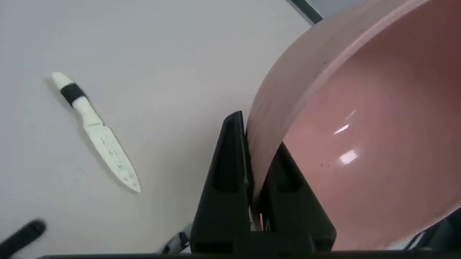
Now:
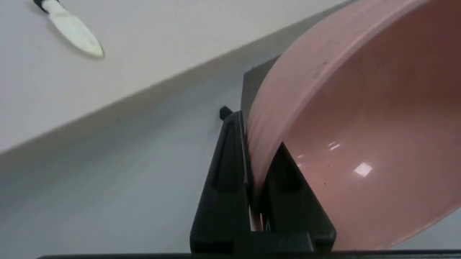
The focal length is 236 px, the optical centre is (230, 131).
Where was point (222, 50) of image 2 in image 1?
hidden
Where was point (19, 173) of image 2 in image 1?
out of view
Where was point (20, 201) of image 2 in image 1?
out of view
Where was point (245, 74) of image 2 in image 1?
hidden
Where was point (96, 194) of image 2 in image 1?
out of view
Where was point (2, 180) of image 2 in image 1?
out of view
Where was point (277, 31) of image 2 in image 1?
hidden
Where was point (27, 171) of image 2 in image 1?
out of view
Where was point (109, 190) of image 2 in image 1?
out of view
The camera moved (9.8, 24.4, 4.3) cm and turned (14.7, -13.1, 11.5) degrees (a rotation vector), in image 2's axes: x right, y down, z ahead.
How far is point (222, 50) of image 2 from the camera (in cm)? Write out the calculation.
Match in image 1: hidden, so can't triangulate
Estimated depth ~ 26.3 cm
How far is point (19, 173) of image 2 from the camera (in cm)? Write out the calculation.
Match in image 1: out of view, so can't triangulate
Estimated depth ~ 18.9 cm
